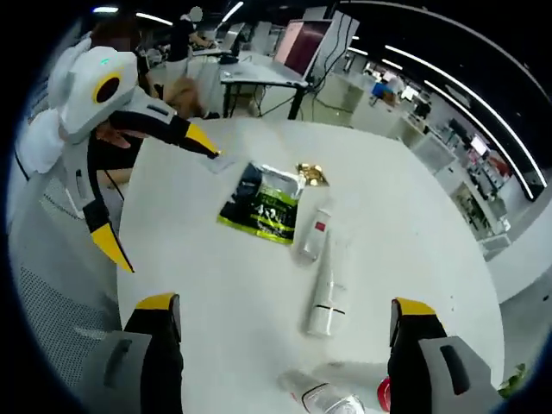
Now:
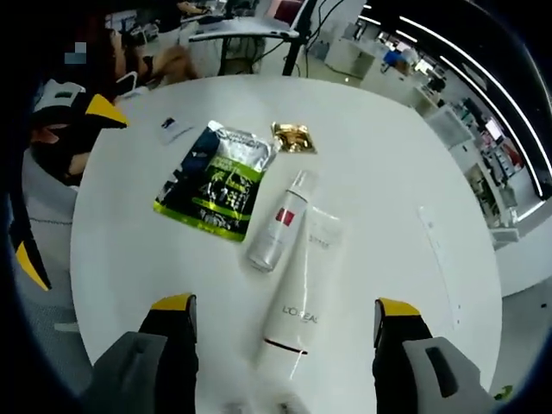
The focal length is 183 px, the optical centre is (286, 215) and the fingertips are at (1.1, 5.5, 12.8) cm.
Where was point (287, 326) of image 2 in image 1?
[331, 293]
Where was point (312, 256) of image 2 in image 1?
[338, 253]
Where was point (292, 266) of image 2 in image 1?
[326, 259]
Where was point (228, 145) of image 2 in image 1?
[269, 178]
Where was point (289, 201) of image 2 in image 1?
[321, 217]
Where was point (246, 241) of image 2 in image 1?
[294, 244]
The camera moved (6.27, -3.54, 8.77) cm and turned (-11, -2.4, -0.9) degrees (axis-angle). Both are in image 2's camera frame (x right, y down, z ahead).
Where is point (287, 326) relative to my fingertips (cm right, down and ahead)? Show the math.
Same point in image 1: (331, 293)
Lens distortion: large, but it mostly cancels out here
Without the rotation = (331, 293) rotated by (11, 2.4, 0.9) degrees = (335, 255)
Disparity in y = 255 - 326 = -71 px
Pixels from centre = 255 - 215 = 40 px
Depth = (focal length * move down - pixels from centre * move ahead) / disparity = (183 * (-3.54) - 40 * 8.77) / (-71) = (-647.82 - 350.8) / (-71) = -998.62 / (-71) = 14.1 cm
Right of the camera: about 0.1 cm
Down from the camera: about 9.9 cm
Offset = (right, down, depth) - fingertips = (0.1, 9.9, 14.1) - (1.1, 5.5, 12.8) = (-1.0, 4.4, 1.3) cm
Between the fingers? no
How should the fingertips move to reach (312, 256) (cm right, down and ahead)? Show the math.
Same point in image 1: (338, 253)
Lens distortion: small
Without the rotation = (338, 253) rotated by (11, 2.4, 0.9) degrees = (345, 218)
Disparity in y = 218 - 256 = -38 px
Pixels from centre = 218 - 215 = 3 px
Depth = (focal length * move down - pixels from centre * move ahead) / disparity = (183 * (-3.54) - 3 * 8.77) / (-38) = (-647.82 - 26.31) / (-38) = -674.13 / (-38) = 17.7 cm
Right of the camera: about 2.6 cm
Down from the camera: about 4.1 cm
Offset = (right, down, depth) - fingertips = (2.6, 4.1, 17.7) - (1.1, 5.5, 12.8) = (1.5, -1.4, 4.9) cm
Between the fingers? no
